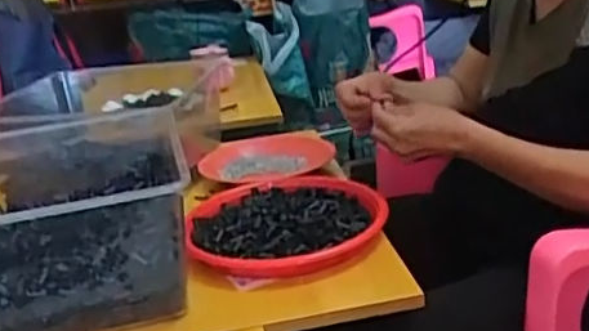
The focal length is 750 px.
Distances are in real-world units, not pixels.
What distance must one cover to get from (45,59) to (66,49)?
0.186ft

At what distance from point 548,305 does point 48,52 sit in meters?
0.99

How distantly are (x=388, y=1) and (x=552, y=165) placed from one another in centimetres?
173.2

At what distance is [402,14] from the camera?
253.2 cm

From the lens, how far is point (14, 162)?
1.07 metres

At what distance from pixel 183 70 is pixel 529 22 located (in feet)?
2.42

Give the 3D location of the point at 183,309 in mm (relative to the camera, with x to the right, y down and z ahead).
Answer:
(-107, 140, 741)

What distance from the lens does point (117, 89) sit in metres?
1.48

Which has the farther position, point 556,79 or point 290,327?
point 556,79

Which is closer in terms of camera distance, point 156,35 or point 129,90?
point 129,90

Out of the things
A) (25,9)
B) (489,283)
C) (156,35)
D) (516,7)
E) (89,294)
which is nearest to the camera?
(89,294)

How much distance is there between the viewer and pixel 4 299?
28.29 inches

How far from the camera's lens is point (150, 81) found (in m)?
1.48

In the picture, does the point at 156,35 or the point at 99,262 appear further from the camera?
the point at 156,35

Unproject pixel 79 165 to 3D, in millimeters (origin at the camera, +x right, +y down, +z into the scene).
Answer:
(-318, 0, 1132)

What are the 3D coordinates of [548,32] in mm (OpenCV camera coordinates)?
(330, -172, 961)

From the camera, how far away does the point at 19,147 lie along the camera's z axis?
3.474 feet

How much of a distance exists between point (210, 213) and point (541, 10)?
0.51m

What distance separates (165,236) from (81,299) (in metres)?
0.10

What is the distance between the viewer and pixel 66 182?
105.7 cm

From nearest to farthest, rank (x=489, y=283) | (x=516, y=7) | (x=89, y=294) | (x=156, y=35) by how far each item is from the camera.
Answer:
(x=89, y=294) < (x=489, y=283) < (x=516, y=7) < (x=156, y=35)

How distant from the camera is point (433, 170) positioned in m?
1.21

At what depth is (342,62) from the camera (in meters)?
2.00
